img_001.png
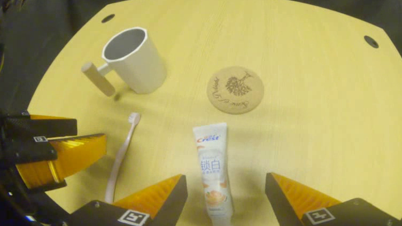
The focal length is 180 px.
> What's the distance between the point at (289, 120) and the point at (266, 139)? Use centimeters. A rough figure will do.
About 5 cm
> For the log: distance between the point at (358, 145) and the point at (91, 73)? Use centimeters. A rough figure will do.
About 41 cm
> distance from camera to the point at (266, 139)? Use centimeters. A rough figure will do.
About 23 cm
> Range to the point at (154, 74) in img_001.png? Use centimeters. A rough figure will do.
About 26 cm
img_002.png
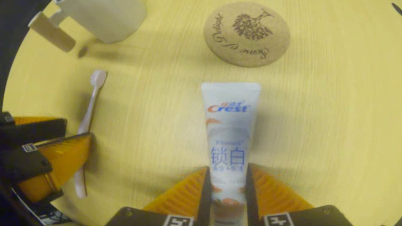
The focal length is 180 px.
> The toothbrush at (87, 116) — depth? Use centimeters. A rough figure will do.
About 17 cm
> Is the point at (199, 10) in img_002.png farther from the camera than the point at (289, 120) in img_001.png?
No
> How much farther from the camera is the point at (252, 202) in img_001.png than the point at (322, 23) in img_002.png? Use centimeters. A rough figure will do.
4 cm
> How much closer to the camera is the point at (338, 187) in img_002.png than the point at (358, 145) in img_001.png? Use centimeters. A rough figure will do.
6 cm
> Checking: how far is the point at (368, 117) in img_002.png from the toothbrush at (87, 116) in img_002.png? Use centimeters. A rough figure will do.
About 32 cm
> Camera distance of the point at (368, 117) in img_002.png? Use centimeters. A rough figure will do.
About 13 cm
